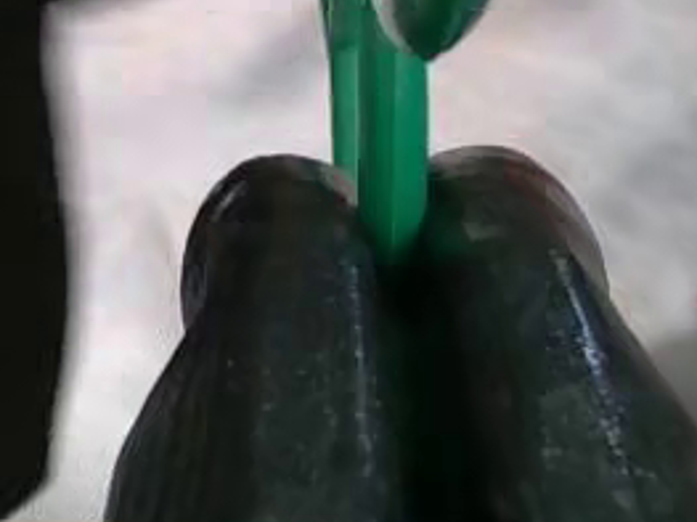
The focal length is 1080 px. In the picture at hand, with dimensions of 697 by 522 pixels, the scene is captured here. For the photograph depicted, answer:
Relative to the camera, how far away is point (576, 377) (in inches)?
2.48

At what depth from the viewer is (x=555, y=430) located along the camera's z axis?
61mm

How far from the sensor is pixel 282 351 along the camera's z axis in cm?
6.4

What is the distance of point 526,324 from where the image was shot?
6.5 centimetres

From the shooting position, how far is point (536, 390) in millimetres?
62

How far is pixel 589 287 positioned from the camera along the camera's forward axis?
0.07 metres

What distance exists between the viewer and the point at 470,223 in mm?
75
